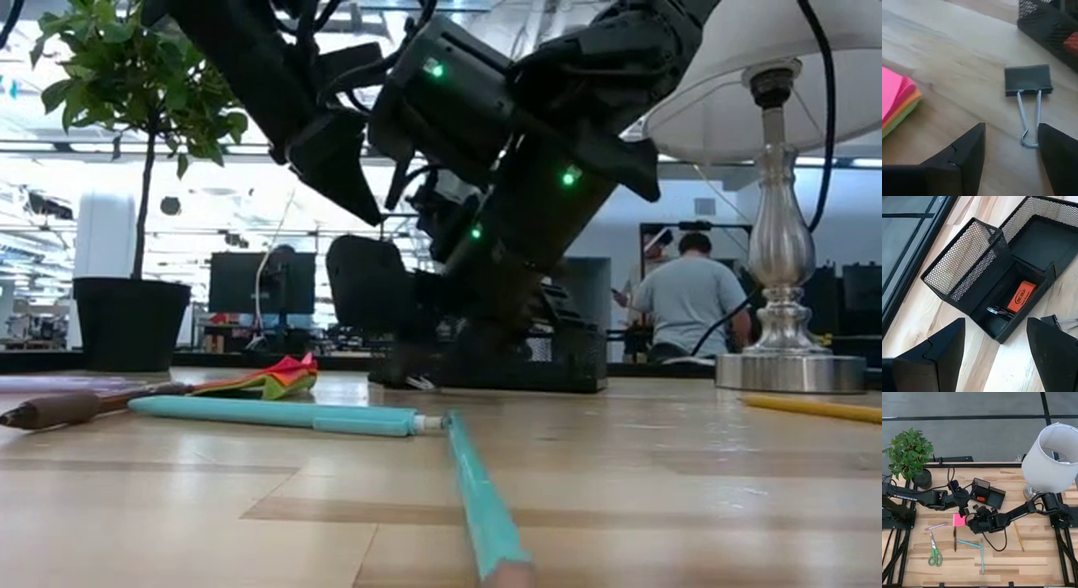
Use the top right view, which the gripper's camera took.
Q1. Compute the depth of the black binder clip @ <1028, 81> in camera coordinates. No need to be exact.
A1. 13 cm

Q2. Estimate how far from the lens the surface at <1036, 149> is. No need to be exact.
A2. 11 cm

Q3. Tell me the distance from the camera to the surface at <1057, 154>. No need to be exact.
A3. 8 cm

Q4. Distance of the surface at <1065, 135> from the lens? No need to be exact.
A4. 8 cm

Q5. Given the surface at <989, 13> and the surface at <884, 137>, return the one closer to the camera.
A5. the surface at <884, 137>

